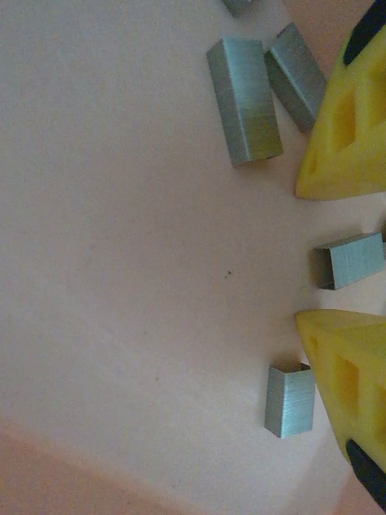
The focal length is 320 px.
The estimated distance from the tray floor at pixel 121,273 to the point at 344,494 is 11cm.
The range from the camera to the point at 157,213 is 7cm.
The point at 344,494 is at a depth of 11cm.
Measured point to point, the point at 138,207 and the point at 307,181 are 4cm apart.
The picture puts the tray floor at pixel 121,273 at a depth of 6cm.
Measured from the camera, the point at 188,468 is 7cm away.
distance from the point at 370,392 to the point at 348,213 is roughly 6cm
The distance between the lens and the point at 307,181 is 8cm.
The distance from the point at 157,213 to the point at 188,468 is 6cm.
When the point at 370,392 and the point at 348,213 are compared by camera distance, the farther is the point at 348,213.
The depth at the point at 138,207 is 6cm.
